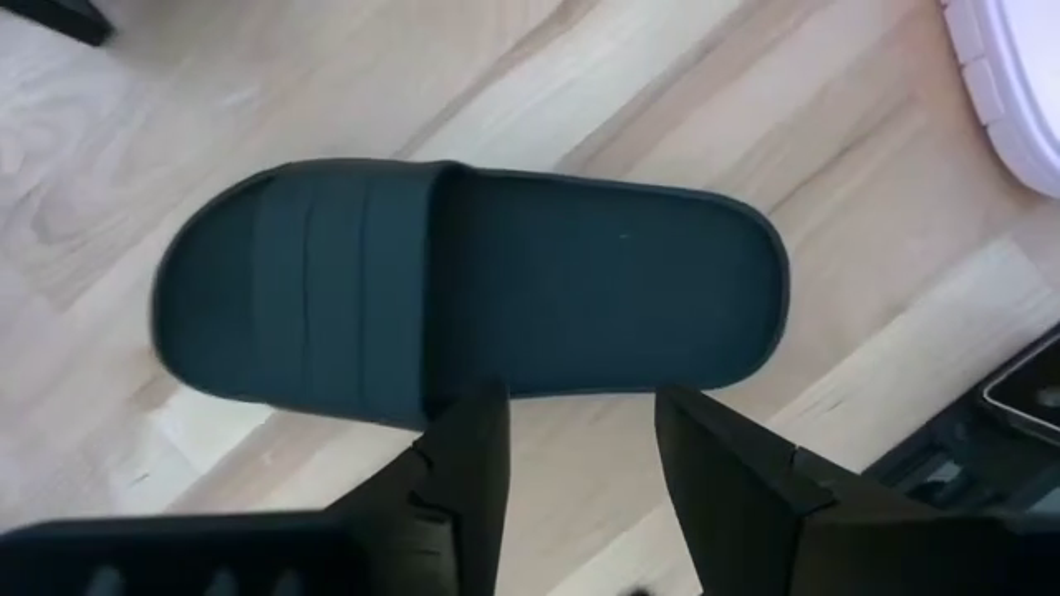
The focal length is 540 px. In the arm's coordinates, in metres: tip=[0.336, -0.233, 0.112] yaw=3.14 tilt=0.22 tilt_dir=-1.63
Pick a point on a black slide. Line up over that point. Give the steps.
Black slide: pixel (373, 283)
Spot straight below the gripper: (560, 325)
Gap right in the image ≈ -0.061 m
Gap up in the image ≈ 0.018 m
Image right, in the arm's axes = (cos(yaw), sin(yaw)) = (cos(3.14), sin(3.14)) = (-1.000, 0.002)
Image up, in the arm's axes = (-sin(yaw), cos(yaw)) = (-0.002, -1.000)
Move = gap right × image right + gap up × image up = -0.061 × (-1.000, 0.002) + 0.018 × (-0.002, -1.000) = (0.061, -0.018) m
Goal = tip + move = (0.336, -0.233) + (0.061, -0.018) = (0.397, -0.251) m
Length of the move = √(0.061² + (-0.018)²) = 0.064 m
Lined up already (within 0.02 m)? 0.064 ≥ 0.02, so no
